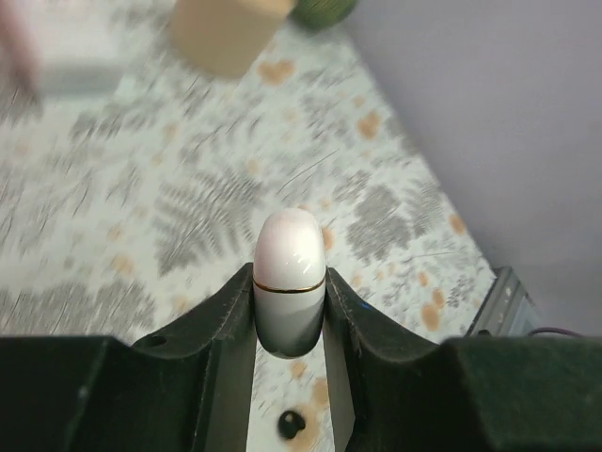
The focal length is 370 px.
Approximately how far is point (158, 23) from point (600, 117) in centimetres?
61.5

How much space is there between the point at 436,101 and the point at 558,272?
0.374 metres

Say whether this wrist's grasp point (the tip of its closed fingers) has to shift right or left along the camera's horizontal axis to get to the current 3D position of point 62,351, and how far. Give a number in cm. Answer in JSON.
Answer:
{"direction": "left", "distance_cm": 2.0}

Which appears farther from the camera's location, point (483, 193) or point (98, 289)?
point (483, 193)

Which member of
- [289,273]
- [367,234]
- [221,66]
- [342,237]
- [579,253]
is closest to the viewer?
[289,273]

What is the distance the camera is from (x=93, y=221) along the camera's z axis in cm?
30.3

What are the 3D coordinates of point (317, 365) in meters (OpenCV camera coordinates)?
(0.025, 0.140, 0.378)

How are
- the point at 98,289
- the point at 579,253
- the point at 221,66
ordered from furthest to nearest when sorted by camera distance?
1. the point at 579,253
2. the point at 221,66
3. the point at 98,289

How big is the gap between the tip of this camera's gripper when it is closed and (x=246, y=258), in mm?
232

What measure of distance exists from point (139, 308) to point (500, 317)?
59.0cm

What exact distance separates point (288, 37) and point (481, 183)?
0.422 meters

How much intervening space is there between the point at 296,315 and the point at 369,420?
0.166 ft

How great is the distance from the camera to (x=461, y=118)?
64.6 cm

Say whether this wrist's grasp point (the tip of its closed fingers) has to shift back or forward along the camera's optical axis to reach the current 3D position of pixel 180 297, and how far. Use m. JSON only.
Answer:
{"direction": "forward", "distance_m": 0.172}

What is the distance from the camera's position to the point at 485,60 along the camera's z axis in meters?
0.588

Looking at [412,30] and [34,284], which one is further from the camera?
[412,30]

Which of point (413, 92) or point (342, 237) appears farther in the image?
point (413, 92)

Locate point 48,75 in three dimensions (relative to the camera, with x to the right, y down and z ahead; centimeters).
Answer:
(-20.1, -12.6, 29.9)

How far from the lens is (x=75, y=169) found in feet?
1.017

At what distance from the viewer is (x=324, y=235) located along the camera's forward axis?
0.454 m

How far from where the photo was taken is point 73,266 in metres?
0.282

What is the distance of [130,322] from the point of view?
0.291 m

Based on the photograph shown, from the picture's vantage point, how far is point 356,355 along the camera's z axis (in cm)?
6.4

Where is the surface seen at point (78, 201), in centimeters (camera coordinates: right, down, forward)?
(-17.7, -2.3, 30.2)

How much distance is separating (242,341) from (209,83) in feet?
1.330

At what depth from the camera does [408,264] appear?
0.531 m

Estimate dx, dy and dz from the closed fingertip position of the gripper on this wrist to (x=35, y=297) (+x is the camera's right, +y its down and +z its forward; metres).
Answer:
(-0.184, 0.030, 0.112)
